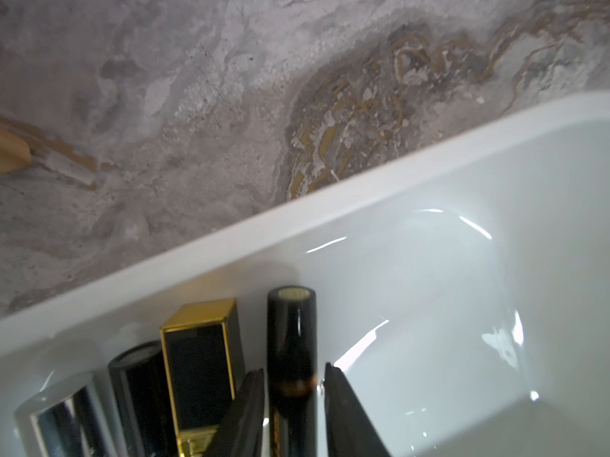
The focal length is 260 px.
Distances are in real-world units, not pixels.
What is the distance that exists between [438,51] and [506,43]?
0.107 feet

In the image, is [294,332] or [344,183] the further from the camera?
[344,183]

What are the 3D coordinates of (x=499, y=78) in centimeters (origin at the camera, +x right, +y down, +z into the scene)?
(8.8, -6.4, 12.1)

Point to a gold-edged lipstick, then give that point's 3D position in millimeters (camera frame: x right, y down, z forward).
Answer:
(198, 356), at (-37, 41, 85)

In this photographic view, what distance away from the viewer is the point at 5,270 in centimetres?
9.6

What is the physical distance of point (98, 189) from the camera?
0.10 metres

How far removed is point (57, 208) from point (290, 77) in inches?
4.21

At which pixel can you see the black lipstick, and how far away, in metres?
(291,328), 0.091 metres

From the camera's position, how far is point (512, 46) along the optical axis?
122 millimetres

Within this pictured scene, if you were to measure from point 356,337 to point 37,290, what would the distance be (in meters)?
0.13

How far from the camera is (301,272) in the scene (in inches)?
4.34

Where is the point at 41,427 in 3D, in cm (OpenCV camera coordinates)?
(-9.1, 6.5, 8.3)

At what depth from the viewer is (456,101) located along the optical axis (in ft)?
0.39

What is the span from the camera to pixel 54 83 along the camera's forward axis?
97 mm

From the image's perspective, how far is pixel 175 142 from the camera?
0.10 metres

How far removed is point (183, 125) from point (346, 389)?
11.0 centimetres

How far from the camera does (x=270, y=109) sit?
10.8 centimetres

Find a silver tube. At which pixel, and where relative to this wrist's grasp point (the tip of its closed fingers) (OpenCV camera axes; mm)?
(61, 411), offset (-82, 9, -8)
